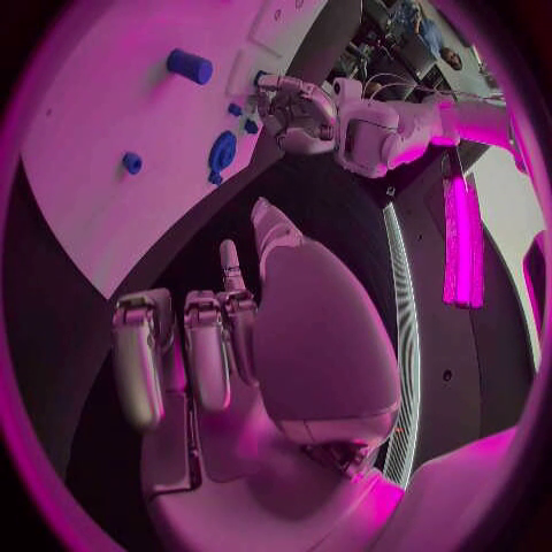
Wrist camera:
Query: I'm trying to figure out if point (340, 213) or point (234, 147) is closer to the camera. Which? Use a full sentence.
Result: Of point (340, 213) and point (234, 147), the camera is closer to point (234, 147).
Query: Need to know if point (155, 171) is further from the camera than point (140, 229).
Result: no
Query: Taking point (154, 130) as the closer one, how much farther is point (367, 204)? Use a full sentence.
Result: Point (367, 204) is farther from the camera than point (154, 130) by 1.685 meters.
Query: Point (367, 204) to point (155, 171), how far? Use a full sentence.
Result: A string stretched from point (367, 204) to point (155, 171) would measure 2.283 meters.
Query: camera to point (138, 189) distance pls
Use a full sentence.
Result: Point (138, 189) sits 0.120 meters from the camera.
